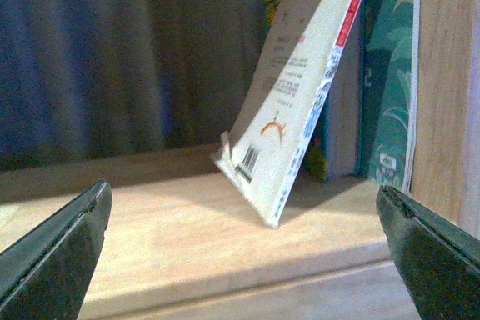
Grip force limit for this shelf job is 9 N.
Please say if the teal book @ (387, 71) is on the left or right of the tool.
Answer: Right.
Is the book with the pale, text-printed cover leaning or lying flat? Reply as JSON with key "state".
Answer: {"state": "leaning"}
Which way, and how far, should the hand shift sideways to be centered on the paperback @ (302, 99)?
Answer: Right: 2.4 inches.
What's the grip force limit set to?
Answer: 9 N
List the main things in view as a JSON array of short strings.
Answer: ["books", "wooden shelf", "gripper fingers"]
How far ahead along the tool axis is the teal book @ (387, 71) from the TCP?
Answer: 7.4 inches.
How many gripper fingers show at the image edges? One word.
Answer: Two
